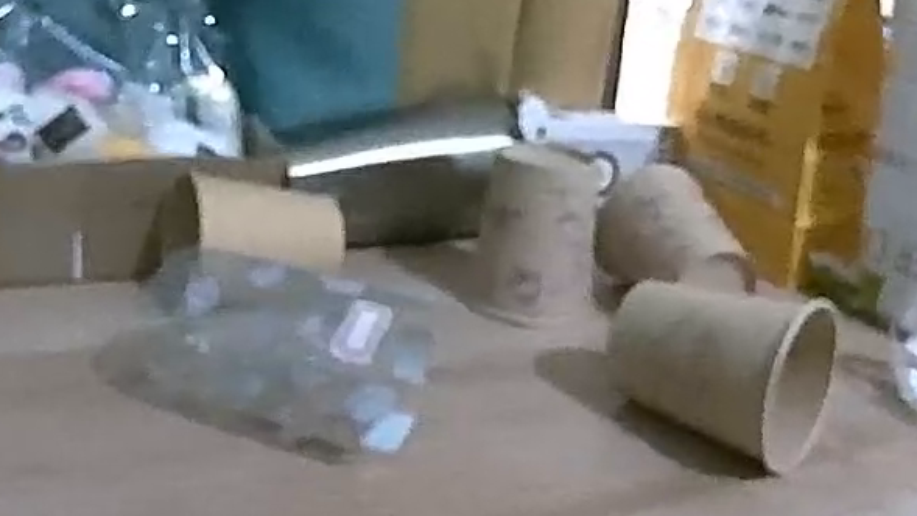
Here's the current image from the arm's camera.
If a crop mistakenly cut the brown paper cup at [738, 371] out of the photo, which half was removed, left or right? right
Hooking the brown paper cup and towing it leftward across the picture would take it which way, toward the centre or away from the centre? toward the centre
